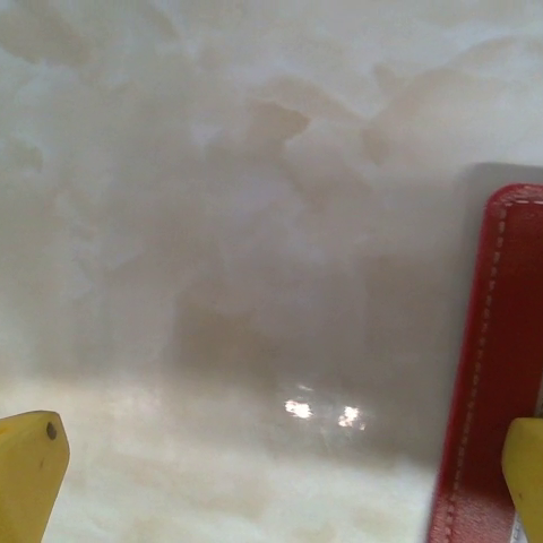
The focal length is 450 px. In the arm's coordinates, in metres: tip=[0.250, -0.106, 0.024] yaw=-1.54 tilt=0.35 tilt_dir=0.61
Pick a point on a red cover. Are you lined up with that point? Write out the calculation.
Red cover: at (531, 220)
Spot straight below the gripper: (297, 404)
Gap right in the picture ≈ 0.047 m
Gap up in the picture ≈ 0.046 m
Picture right, in the arm's axes = (cos(yaw), sin(yaw)) = (cos(-1.54), sin(-1.54)) = (0.031, -1.000)
Picture up, in the arm's axes = (-sin(yaw), cos(yaw)) = (1.000, 0.031)
Move = gap right × picture right + gap up × picture up = 0.047 × (0.031, -1.000) + 0.046 × (1.000, 0.031) = (0.047, -0.046) m
Target = tip + move = (0.250, -0.106) + (0.047, -0.046) = (0.297, -0.152) m
Distance to move = √(0.047² + (-0.046)²) = 0.066 m
Lined up (within 0.02 m)? 0.066 ≥ 0.02, so no
